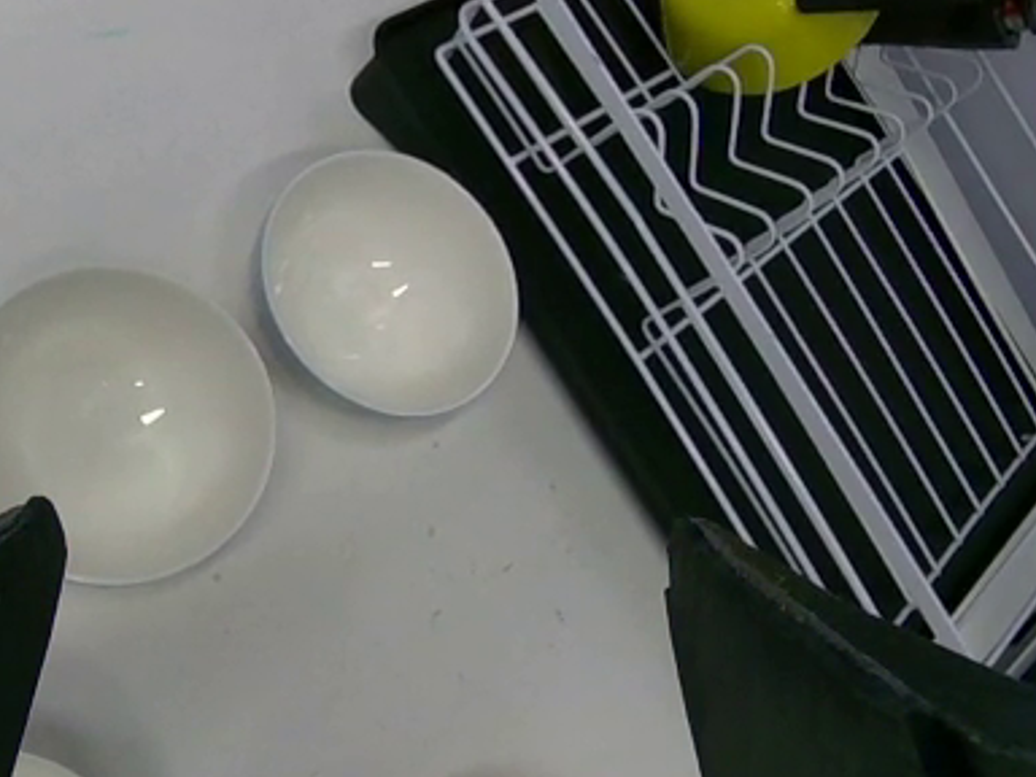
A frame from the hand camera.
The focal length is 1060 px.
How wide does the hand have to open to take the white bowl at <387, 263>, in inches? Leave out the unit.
4.6

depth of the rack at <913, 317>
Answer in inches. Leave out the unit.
23.6

